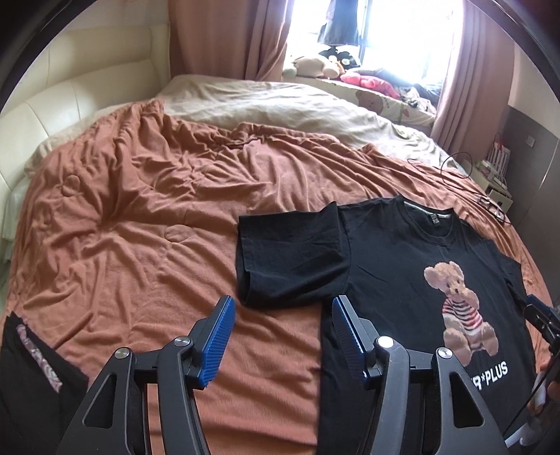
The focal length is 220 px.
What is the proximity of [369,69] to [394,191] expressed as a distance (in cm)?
142.0

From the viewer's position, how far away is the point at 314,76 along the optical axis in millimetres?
1033

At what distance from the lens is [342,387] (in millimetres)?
205

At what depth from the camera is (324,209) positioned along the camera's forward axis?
40.0 cm

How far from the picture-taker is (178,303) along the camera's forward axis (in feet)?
0.889

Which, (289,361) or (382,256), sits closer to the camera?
(289,361)

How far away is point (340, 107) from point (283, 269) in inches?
31.73

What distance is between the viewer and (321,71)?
39.69 inches

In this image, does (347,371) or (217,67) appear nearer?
(347,371)

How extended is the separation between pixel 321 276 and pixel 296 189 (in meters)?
0.207

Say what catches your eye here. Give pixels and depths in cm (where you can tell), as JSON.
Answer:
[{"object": "dark folded garment", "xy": [31, 377]}, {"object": "rust-coloured duvet", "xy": [139, 227], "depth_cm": 36.3}]

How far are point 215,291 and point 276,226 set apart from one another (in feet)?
0.503

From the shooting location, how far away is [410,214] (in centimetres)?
42.4

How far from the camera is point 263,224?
1.249 feet

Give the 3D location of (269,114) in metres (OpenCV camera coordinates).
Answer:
(-0.040, -0.439, 0.650)

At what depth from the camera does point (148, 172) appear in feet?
1.423

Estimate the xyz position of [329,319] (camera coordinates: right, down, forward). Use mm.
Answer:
(64, 101, 268)

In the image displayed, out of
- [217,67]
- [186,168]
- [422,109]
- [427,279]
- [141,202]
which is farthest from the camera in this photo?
[422,109]
